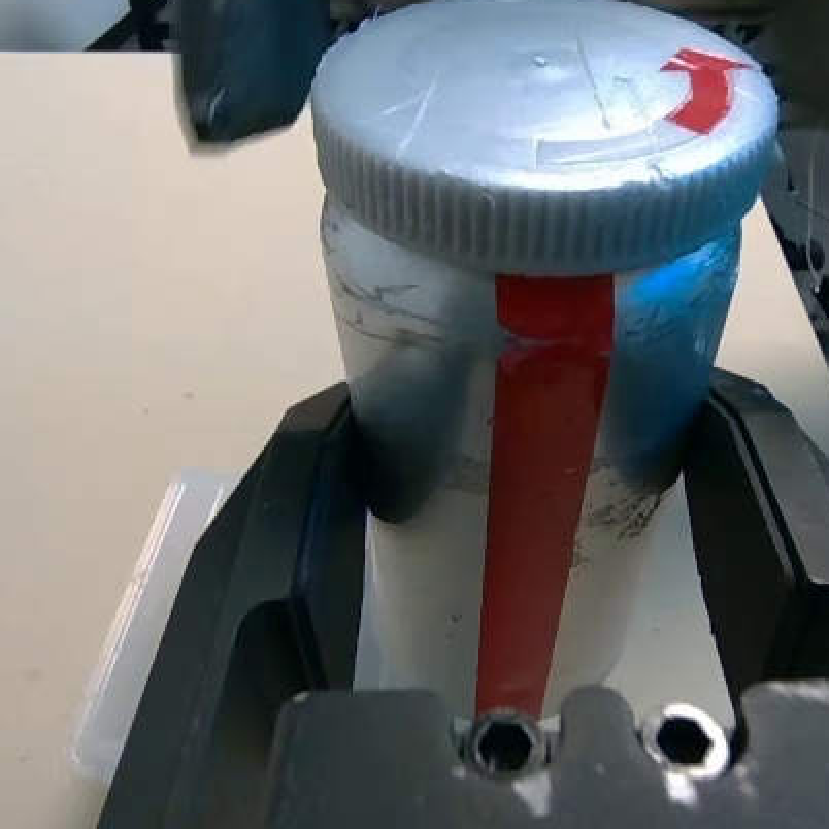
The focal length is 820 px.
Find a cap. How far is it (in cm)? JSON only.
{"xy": [506, 130], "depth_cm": 8.1}
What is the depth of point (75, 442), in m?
0.309
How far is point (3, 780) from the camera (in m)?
0.213
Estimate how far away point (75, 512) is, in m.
0.284
